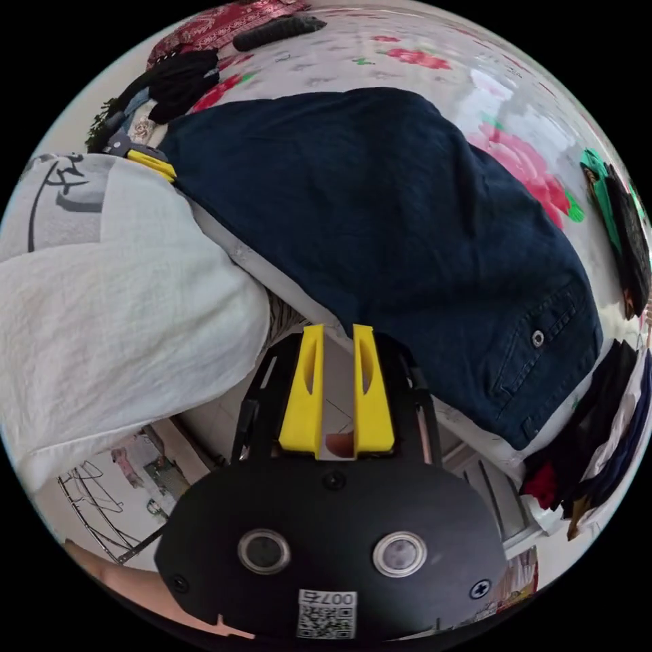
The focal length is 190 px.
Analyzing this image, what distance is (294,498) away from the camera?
0.040m

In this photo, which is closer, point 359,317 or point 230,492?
point 230,492

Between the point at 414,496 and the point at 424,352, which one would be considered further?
the point at 424,352

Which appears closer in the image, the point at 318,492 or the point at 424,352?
the point at 318,492

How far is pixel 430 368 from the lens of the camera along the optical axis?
0.620ft

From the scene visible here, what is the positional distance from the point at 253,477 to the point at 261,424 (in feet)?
0.073

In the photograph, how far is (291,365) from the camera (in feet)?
0.294

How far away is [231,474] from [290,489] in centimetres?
1.9

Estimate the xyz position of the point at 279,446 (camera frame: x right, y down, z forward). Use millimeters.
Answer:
(-17, 40, 61)

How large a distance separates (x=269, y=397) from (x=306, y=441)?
2.4 cm

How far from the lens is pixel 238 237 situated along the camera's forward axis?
24.6 centimetres

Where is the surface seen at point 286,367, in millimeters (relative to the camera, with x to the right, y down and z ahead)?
(-20, 15, 89)

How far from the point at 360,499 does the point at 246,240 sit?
0.980 ft

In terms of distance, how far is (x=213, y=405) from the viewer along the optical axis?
5.304 feet

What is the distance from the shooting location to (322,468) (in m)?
0.047

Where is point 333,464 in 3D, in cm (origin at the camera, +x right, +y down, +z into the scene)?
(0.1, 3.8, 4.9)

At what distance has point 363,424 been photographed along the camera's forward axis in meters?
0.065

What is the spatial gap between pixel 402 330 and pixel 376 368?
12.8 centimetres

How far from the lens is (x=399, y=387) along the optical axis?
0.077 meters

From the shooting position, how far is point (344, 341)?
235 millimetres
